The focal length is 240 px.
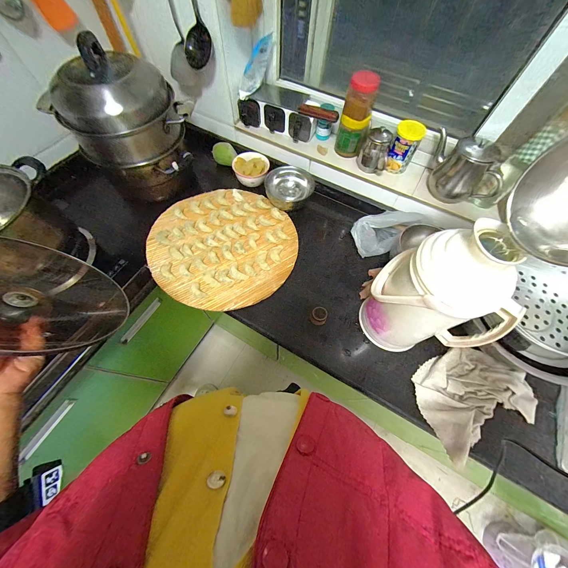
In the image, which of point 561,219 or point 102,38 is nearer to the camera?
point 561,219

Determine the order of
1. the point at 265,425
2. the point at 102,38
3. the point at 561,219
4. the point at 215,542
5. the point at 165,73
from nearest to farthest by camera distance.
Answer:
the point at 215,542 < the point at 265,425 < the point at 561,219 < the point at 102,38 < the point at 165,73

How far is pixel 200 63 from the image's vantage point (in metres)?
0.693

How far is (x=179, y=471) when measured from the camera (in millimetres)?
212

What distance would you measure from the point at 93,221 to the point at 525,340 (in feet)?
3.800

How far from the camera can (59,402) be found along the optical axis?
63.4 centimetres

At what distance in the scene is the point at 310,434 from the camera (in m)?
0.232

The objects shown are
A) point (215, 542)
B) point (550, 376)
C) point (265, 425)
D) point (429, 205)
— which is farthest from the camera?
point (429, 205)

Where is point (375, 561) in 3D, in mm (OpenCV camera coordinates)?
(56, 169, 149)

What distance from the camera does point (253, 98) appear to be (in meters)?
0.769

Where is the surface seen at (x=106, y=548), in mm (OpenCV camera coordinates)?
(-115, 172, 158)

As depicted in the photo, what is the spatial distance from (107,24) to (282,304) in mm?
1054

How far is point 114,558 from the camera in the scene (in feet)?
0.508

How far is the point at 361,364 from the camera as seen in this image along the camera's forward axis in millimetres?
610

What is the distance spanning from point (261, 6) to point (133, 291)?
850 millimetres

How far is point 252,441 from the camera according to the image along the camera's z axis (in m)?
0.249

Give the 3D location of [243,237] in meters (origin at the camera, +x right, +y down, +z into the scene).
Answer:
(-0.124, -0.139, 0.737)

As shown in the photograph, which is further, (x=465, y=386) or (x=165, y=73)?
(x=165, y=73)

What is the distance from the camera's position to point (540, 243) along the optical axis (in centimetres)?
31.2

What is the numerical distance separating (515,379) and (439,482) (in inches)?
35.80

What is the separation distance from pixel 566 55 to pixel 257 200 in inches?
28.90

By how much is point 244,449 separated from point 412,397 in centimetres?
49.1

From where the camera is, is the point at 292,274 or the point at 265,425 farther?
the point at 292,274
